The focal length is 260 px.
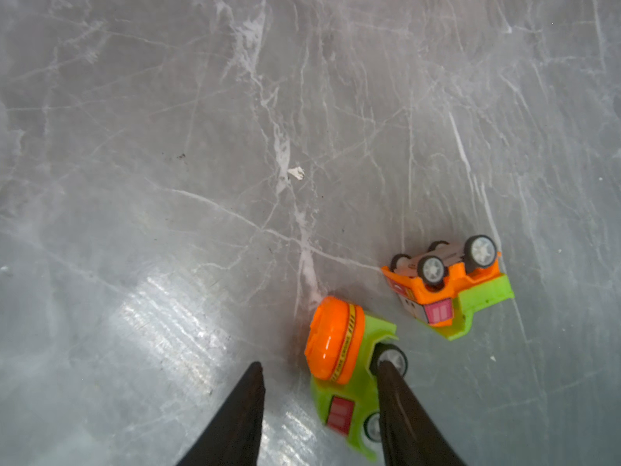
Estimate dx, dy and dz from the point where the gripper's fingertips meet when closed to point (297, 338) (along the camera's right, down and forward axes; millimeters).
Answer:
(-11, -3, 28)

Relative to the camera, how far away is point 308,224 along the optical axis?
12.8cm

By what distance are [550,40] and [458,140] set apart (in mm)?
91

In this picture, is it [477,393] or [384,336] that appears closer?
[384,336]

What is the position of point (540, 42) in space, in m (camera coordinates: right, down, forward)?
(0.141, -0.108, 0.151)

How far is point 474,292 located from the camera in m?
0.108

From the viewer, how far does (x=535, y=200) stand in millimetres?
144

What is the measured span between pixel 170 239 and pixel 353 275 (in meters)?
0.086

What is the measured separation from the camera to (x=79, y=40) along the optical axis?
4.78 inches

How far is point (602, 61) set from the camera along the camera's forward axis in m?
0.156

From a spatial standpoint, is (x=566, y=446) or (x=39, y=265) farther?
(x=566, y=446)

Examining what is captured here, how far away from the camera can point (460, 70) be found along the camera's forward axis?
0.469ft

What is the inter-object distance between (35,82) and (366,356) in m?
0.178

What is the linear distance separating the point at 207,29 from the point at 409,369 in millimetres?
186

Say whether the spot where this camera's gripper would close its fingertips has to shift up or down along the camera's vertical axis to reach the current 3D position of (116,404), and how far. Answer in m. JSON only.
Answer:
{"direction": "down", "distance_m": 0.018}

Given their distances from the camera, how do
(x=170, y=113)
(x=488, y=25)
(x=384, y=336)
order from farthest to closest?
(x=488, y=25)
(x=170, y=113)
(x=384, y=336)

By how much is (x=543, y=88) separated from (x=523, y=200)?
0.067 metres

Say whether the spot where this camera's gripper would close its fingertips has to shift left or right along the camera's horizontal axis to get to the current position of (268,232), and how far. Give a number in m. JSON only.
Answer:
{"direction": "left", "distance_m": 0.025}

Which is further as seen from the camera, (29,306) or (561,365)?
(561,365)

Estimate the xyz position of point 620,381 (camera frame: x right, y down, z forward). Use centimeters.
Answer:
(17.8, 7.9, 14.3)

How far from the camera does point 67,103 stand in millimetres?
119

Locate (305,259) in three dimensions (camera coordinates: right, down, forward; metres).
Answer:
(-0.002, 0.012, 0.127)

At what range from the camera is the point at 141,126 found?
122 mm

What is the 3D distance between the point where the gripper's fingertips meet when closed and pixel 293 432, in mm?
46

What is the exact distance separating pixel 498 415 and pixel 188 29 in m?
0.239

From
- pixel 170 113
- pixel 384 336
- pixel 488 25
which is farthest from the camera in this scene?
pixel 488 25

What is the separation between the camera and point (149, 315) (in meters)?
0.118
